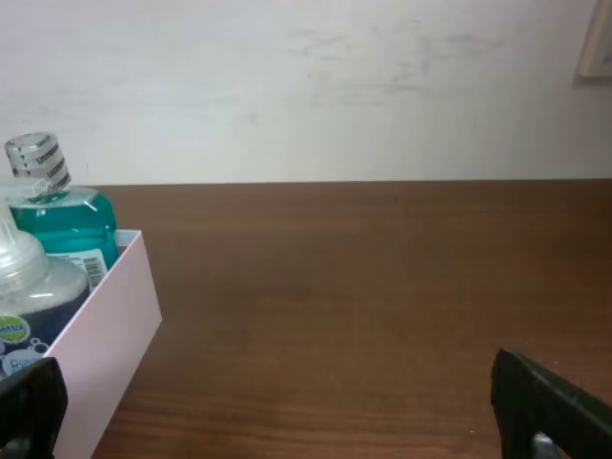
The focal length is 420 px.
**Given the point at (x=375, y=293) and the point at (x=222, y=64), return the one farther from the camera.**
The point at (x=222, y=64)

**What's the depth to the point at (x=231, y=54) (inches)?**
Around 21.2 inches

**How far away does the point at (x=542, y=281) sit from the point where this was shot (inches)?**
Around 16.3 inches

**Depth estimate for the point at (x=26, y=166), please. (Unit: inches)**
Around 9.6 inches

**How far do you reckon the point at (x=375, y=293) is from the point at (x=542, y=281) (inches)?**
Around 6.3 inches

**Determine whether the point at (x=176, y=112) is located at a distance greater than 30 inches from the camera. (Y/N)**
N

**Work out how far the point at (x=478, y=166) is from the camera's viewpoint. (Unit: inches)**
Around 24.5 inches

